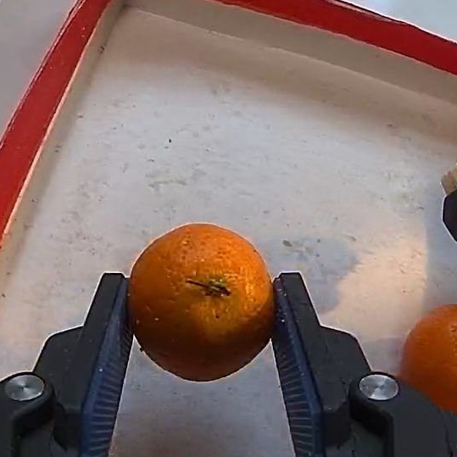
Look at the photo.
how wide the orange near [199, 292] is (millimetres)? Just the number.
32

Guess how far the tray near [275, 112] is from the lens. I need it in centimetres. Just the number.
19.8

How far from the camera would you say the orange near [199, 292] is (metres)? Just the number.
0.105

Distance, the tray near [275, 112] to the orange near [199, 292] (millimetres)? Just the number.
107

